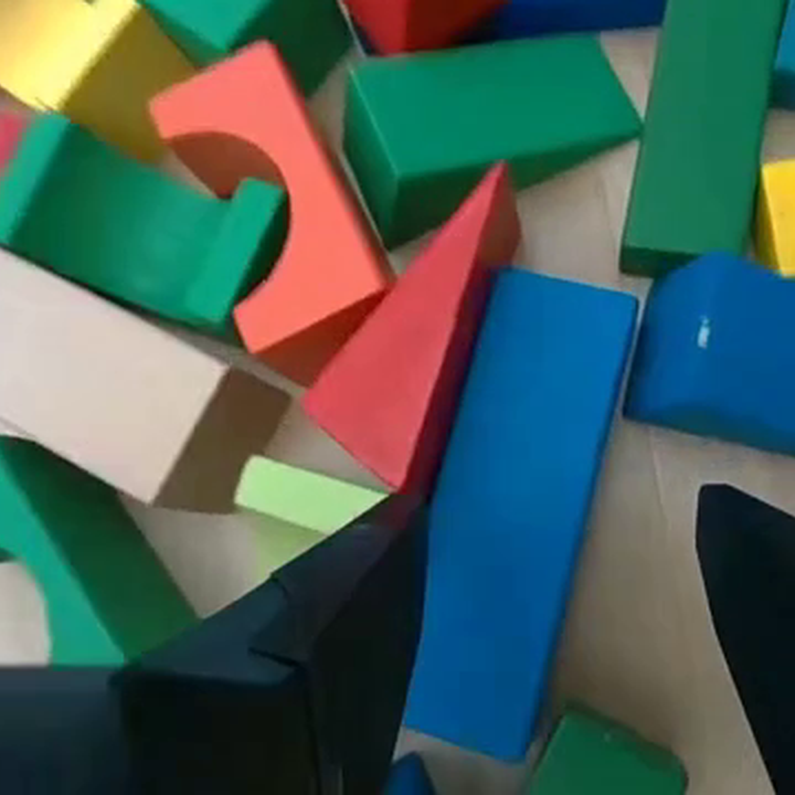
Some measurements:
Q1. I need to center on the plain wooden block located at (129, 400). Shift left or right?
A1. Pretty sure it's left.

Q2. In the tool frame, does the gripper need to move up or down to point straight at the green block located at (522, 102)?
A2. To aim directly at the green block located at (522, 102), the end effector must shift, in its own frame, up.

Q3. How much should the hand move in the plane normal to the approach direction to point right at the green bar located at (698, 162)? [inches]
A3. In the end effector's frame, pointing the fingers straight at the green bar located at (698, 162) calls for a shift of 1.2 inches right and 2.1 inches up.

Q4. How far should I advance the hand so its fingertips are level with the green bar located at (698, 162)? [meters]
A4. That'd be 0.056 meters.

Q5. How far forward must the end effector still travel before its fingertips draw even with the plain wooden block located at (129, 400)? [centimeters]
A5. About 2.8 centimeters, forward only.

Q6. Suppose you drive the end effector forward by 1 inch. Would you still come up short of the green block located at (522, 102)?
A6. Yep.

